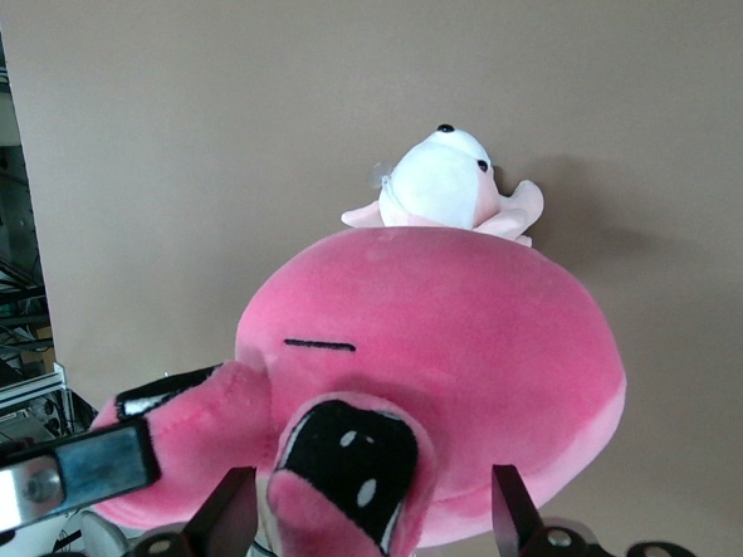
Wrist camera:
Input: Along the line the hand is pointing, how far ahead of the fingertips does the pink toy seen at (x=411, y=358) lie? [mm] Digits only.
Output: 5
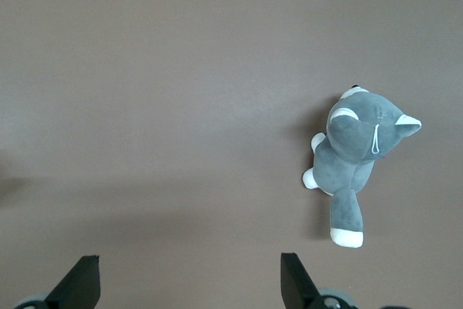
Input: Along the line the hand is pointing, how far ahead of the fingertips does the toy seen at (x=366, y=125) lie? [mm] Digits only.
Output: 307
